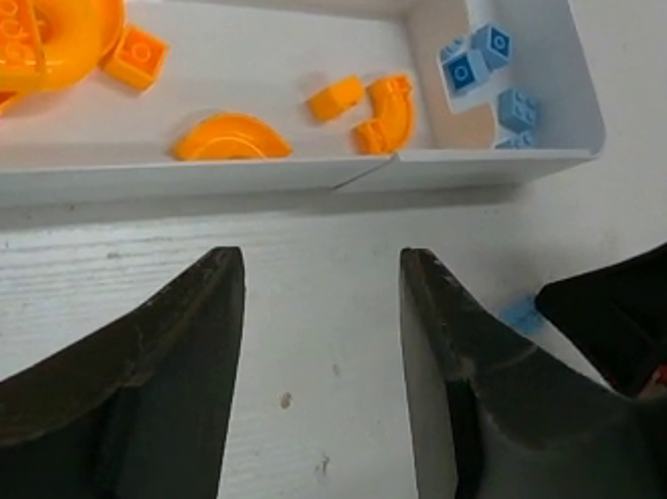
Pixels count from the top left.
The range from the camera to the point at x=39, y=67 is 9.0 in.
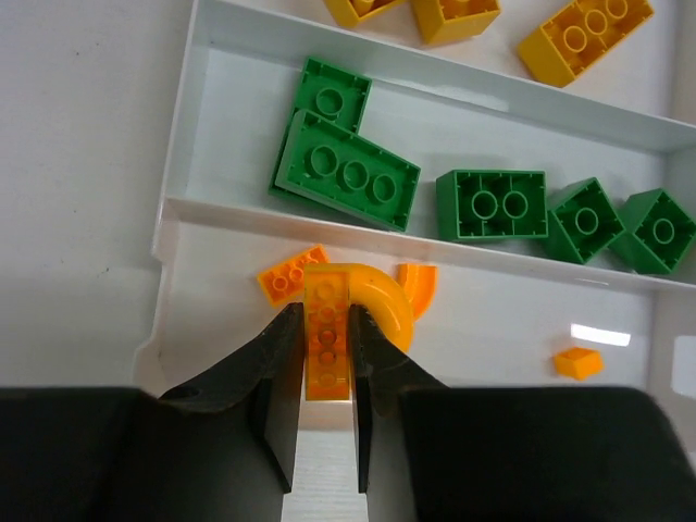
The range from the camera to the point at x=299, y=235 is 7.5 in.
